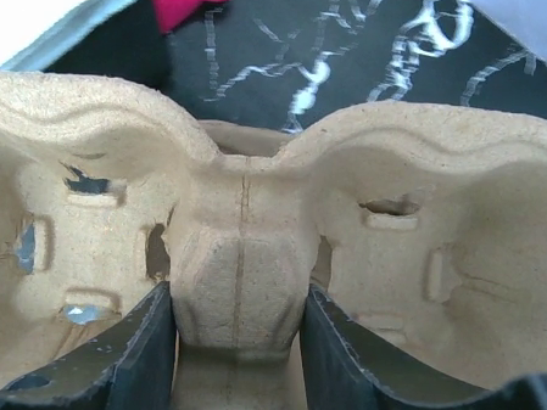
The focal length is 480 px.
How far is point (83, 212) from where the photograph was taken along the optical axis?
15.7 centimetres

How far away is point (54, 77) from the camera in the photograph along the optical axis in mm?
120

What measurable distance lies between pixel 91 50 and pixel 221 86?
63mm

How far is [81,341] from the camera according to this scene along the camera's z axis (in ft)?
0.513

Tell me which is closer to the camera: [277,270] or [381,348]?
[381,348]

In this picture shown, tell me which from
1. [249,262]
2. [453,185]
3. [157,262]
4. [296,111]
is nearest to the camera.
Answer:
[249,262]

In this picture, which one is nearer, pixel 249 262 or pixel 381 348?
pixel 381 348

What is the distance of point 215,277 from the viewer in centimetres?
11.8

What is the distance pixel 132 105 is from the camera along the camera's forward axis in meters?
0.119

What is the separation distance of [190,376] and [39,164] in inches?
3.23

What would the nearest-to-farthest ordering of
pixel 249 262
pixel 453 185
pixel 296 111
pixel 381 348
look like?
pixel 381 348
pixel 249 262
pixel 453 185
pixel 296 111

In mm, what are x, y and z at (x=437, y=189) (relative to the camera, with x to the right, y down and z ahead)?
(48, -4, 144)

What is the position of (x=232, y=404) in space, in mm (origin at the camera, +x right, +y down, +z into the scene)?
(-12, 56, 131)

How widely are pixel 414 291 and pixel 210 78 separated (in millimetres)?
139

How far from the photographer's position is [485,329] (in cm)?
15.9

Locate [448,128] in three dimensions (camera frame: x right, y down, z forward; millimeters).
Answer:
(44, -19, 124)

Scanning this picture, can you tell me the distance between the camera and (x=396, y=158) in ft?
0.417

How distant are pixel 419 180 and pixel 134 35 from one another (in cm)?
13.9

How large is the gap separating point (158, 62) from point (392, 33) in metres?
0.118

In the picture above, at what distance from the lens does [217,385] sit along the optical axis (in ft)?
0.426

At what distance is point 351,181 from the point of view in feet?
0.492

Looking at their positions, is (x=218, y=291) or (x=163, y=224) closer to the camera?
(x=218, y=291)

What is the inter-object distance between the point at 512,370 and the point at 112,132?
0.136 metres
